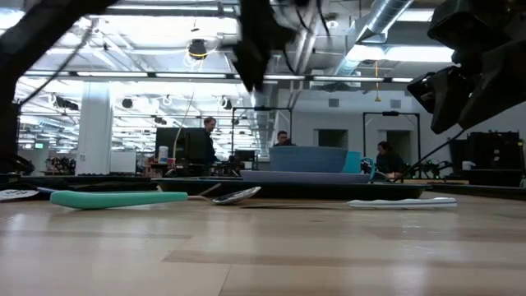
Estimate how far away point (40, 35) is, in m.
0.393
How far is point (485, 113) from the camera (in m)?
0.251
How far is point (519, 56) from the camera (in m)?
0.236
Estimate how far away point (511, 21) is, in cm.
26.1
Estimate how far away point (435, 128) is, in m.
0.282
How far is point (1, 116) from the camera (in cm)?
40.4
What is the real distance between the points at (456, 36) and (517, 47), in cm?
6.9
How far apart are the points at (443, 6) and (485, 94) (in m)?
0.113
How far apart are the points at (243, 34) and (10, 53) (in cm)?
32.8
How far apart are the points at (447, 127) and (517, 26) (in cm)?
11.3
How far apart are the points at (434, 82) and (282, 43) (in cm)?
30.8
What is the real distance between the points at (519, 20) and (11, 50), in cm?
61.6
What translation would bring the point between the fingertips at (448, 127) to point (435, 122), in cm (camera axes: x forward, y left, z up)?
1.5, 0.3, 0.7
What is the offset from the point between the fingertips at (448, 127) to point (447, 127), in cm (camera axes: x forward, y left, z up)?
1.6, -1.0, 0.1
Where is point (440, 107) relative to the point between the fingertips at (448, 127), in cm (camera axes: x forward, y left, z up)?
2.3, -0.7, 2.4
